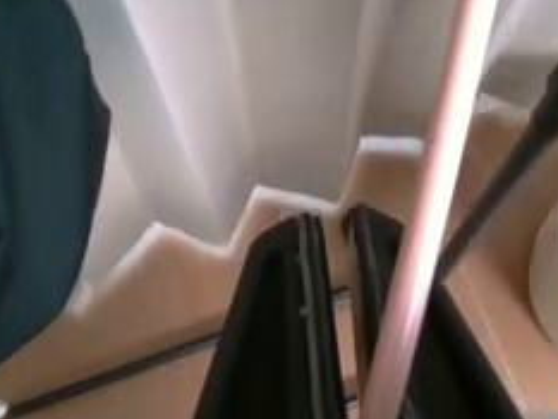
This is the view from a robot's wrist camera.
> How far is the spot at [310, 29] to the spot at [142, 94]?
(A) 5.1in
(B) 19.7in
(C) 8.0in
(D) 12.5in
(C)
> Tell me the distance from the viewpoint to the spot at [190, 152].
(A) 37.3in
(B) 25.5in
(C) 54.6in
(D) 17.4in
(A)
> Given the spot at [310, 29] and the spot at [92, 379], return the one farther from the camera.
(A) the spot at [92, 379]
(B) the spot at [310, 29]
(A)
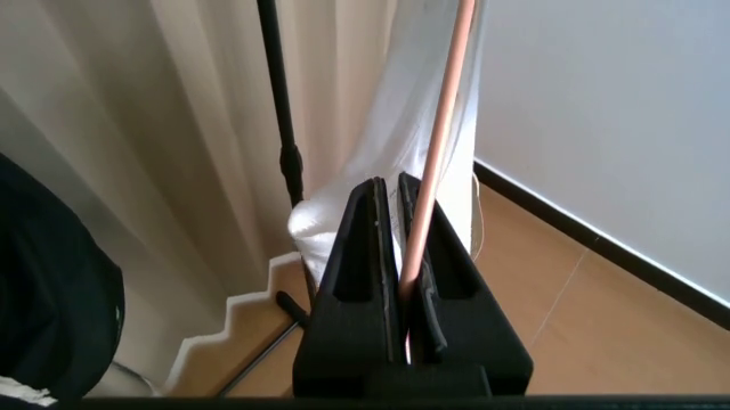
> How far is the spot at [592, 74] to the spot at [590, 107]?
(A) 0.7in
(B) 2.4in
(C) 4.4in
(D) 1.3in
(C)
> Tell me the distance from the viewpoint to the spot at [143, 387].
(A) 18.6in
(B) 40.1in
(B)
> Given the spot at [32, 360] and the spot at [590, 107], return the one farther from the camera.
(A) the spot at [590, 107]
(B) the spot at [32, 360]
(A)
